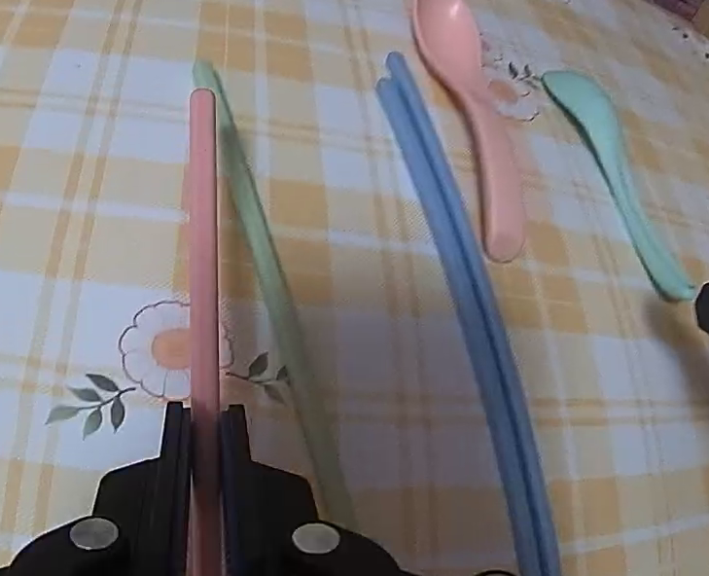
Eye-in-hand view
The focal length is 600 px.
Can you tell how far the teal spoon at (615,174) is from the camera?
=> approx. 27.4 centimeters
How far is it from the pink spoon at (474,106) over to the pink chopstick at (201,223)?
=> approx. 13.6 centimeters
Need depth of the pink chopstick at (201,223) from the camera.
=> approx. 16.2 centimeters
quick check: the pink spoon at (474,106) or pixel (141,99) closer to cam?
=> pixel (141,99)
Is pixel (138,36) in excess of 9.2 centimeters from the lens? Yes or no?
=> yes
